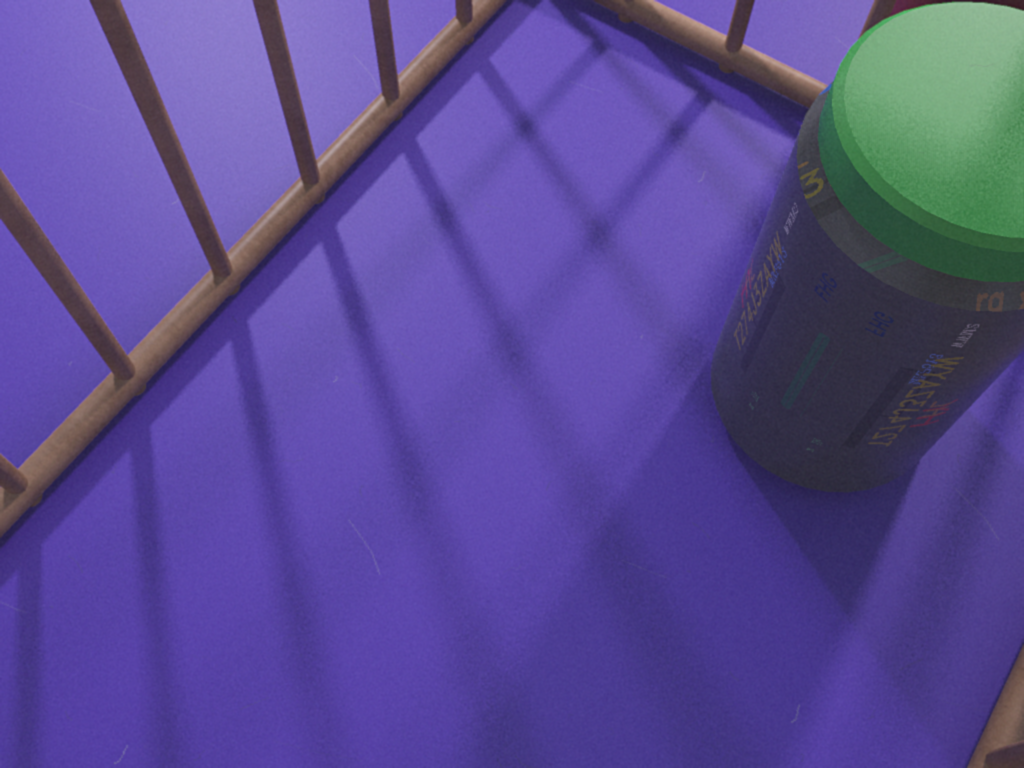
Tell me the distance between the camera and the surface at (133, 207). Tell me briefly. Answer: Somewhere near 370 mm.
Along the viewing direction, how far away is the surface at (606, 748)? Answer in a sentence. Answer: The camera is 290 mm from the surface at (606, 748).
For this image, determine the depth of the surface at (795, 342). Tell me briefly. Answer: About 264 mm from the camera.
Out of the surface at (217, 596) and the surface at (969, 66), which one is the farther away? Answer in a sentence. Answer: My answer is the surface at (217, 596).
